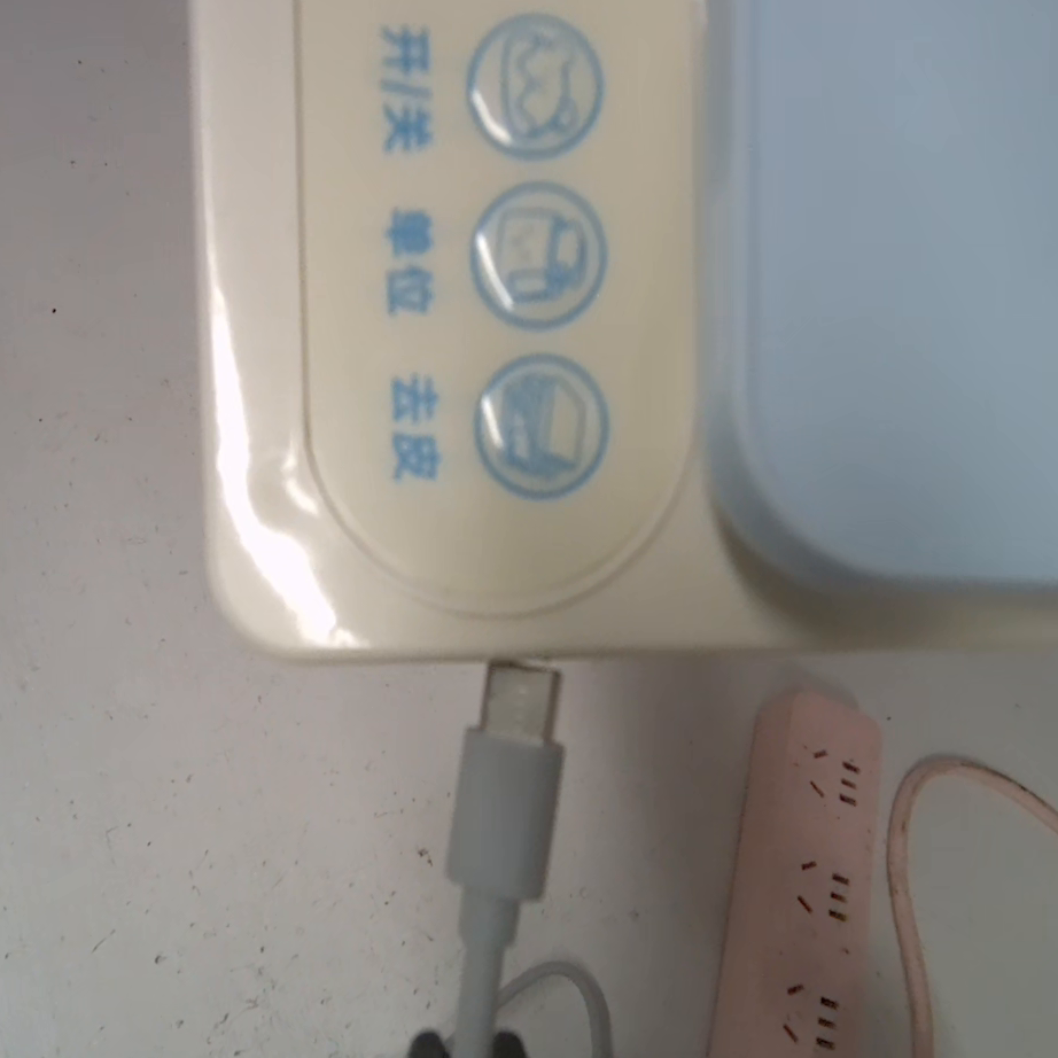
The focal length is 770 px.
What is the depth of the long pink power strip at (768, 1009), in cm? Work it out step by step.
True size ≈ 5.0 cm
Edge pixels: (716, 1003), (859, 1020)
Size in the image = √((859 − 716)² + (1020 − 1003)²) = 144 px
Distance from the camera = focal length × true size ÷ size in the image = 770 × 5.0 ÷ 144 = 26.7 cm
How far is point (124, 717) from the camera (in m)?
0.263
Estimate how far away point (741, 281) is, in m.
0.079
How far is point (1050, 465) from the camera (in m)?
0.078
